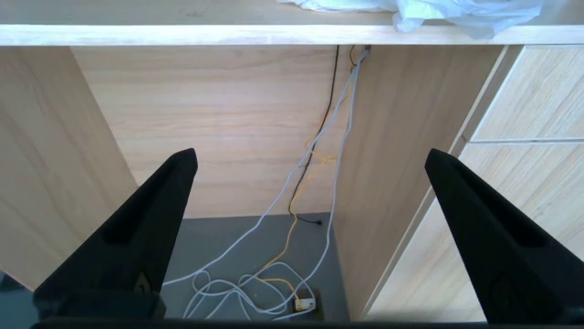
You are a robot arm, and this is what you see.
point (x=38, y=231) depth estimate:
597 mm
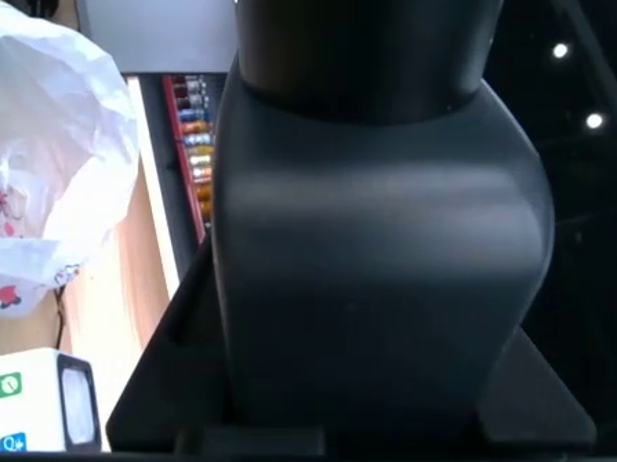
the container at (x=24, y=160) depth estimate:
494 mm
